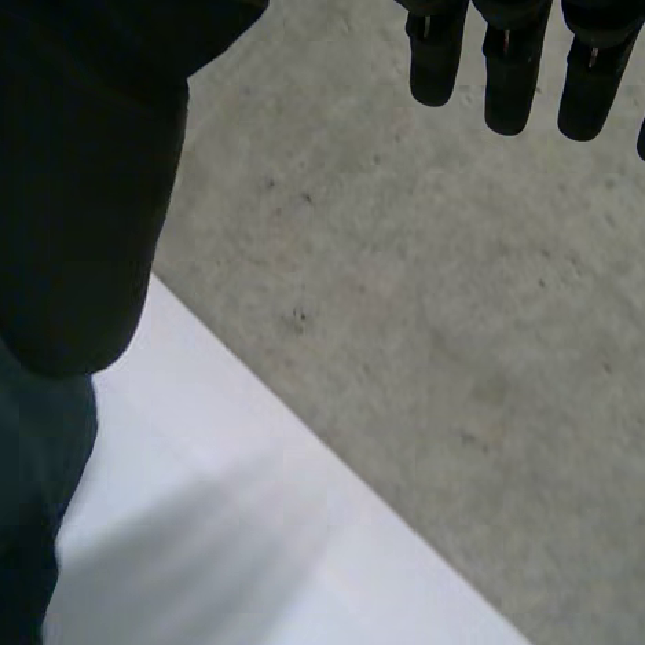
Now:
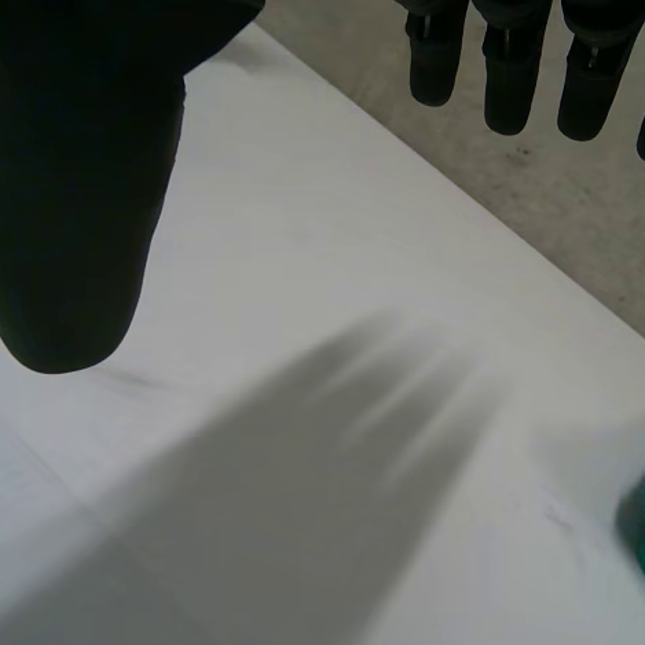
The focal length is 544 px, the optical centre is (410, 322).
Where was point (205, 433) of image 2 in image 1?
out of view
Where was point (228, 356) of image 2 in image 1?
out of view
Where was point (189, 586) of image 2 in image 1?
out of view
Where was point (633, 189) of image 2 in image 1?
[412, 372]
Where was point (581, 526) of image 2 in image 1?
out of view
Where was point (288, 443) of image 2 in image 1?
out of view
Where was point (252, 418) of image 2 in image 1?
out of view
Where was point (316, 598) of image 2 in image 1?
out of view
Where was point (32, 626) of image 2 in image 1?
out of view
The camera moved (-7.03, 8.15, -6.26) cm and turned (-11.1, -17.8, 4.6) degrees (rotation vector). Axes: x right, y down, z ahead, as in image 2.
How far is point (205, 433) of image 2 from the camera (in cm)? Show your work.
In image 1: out of view, so can't triangulate
Estimated depth ≈ 19.8 cm
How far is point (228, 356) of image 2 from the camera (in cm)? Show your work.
In image 1: out of view, so can't triangulate
Estimated depth ≈ 23.1 cm
